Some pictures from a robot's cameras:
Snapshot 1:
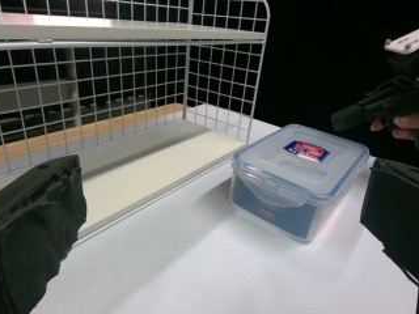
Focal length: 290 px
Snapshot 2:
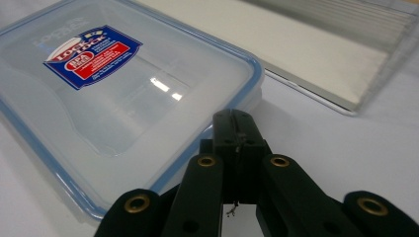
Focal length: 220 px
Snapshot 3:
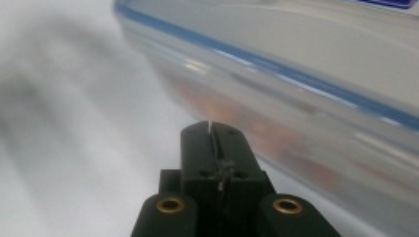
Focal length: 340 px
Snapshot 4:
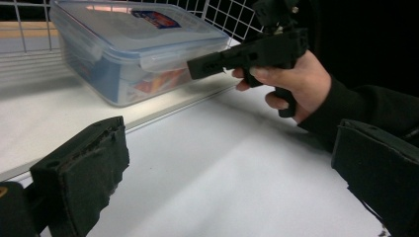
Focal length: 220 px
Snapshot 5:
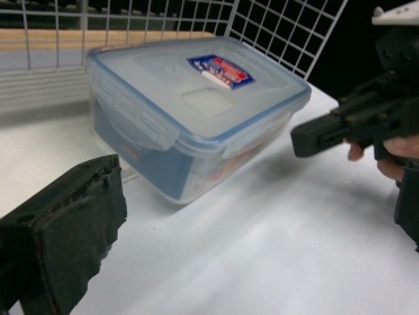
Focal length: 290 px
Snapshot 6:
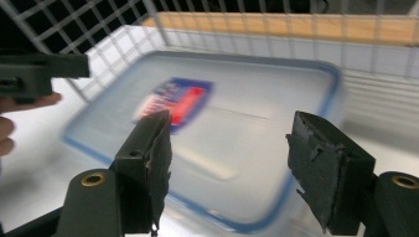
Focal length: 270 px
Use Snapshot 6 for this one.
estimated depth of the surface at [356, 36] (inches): 12.3
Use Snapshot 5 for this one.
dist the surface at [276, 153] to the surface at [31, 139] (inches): 9.4
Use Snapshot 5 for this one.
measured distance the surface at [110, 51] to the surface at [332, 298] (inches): 9.8
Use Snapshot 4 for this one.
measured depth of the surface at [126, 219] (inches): 6.3
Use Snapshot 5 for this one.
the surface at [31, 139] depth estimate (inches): 8.8
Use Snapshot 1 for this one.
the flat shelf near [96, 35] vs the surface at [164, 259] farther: surface at [164, 259]
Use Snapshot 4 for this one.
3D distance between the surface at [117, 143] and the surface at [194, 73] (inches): 7.3
